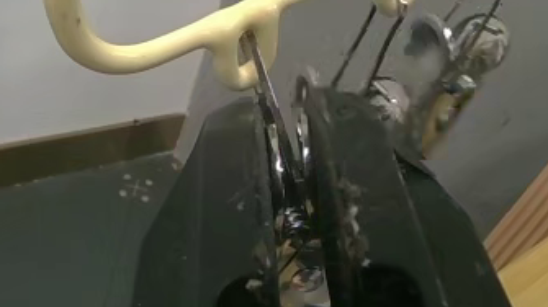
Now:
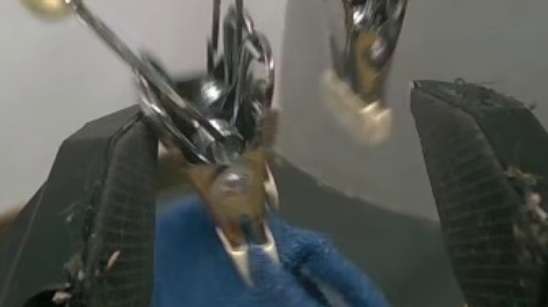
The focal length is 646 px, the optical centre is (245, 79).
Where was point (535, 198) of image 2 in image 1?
on the gripper
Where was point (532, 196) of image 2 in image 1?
on the gripper
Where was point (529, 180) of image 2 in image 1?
on the gripper
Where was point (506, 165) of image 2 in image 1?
on the gripper
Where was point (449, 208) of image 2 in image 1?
on the gripper
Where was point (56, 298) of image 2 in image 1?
on the gripper
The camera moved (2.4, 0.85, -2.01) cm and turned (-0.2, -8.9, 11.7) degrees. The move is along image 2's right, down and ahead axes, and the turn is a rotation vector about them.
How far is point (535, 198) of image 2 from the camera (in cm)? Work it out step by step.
Match in image 1: it moves with the camera, so can't triangulate
Depth ≈ 7.0 cm
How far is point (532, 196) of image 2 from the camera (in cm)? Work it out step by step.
Match in image 1: it moves with the camera, so can't triangulate
Depth ≈ 7.0 cm
